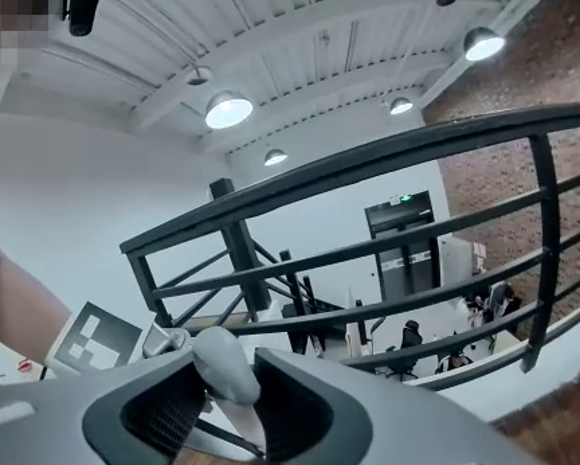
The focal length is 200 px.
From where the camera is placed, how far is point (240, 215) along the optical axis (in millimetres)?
545

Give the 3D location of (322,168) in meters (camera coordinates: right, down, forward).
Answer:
(0.080, -0.149, 0.487)

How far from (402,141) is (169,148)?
3.629 meters

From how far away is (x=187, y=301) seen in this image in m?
2.406

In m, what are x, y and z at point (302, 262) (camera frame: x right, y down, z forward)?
(0.034, 0.077, 0.531)

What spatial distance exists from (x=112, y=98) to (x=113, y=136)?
515 mm

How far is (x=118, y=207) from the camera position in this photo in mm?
1789

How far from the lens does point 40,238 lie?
0.871m

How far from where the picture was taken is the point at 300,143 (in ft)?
18.400

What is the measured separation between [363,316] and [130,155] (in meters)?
3.048

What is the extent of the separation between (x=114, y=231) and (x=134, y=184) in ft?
2.527

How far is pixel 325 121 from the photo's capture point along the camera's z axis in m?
5.447

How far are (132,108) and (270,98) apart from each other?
8.411ft

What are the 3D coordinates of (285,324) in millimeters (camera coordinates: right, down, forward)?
(-5, 263, 559)

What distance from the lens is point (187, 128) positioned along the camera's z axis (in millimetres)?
3424

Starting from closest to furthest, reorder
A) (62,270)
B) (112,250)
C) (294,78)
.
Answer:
(62,270) → (112,250) → (294,78)

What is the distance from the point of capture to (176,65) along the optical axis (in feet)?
6.055

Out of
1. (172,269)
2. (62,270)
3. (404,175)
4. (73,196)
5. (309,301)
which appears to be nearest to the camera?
(62,270)

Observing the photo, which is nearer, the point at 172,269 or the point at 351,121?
the point at 172,269

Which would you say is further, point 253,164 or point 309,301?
point 253,164

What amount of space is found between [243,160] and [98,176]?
4.510 metres

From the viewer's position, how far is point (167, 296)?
62.7 centimetres
